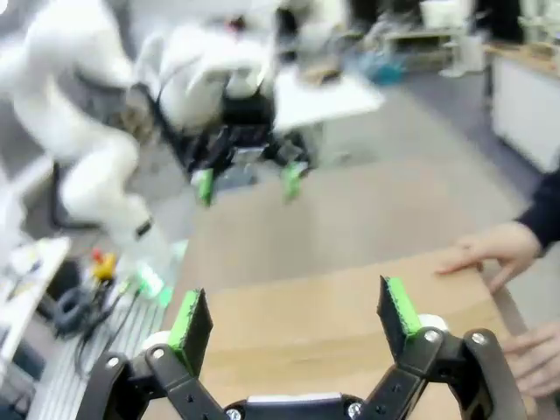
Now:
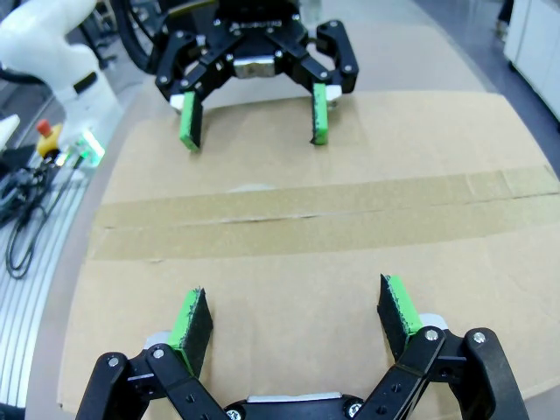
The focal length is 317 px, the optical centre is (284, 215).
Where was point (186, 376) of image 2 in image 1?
on the gripper
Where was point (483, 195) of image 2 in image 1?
hidden
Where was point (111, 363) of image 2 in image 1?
on the gripper
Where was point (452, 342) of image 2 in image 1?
on the gripper
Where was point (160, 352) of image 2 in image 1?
on the gripper
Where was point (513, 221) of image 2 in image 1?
hidden
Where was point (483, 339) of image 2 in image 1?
on the gripper
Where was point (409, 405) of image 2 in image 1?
on the gripper
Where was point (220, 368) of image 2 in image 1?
out of view
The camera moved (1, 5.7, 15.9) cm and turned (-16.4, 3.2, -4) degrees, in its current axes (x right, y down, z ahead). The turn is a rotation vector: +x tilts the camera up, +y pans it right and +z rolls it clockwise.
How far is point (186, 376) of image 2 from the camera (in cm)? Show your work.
In image 1: it moves with the camera, so can't triangulate
Depth ≈ 7.8 cm
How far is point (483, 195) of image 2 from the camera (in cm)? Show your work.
In image 1: hidden, so can't triangulate
Depth ≈ 16.8 cm
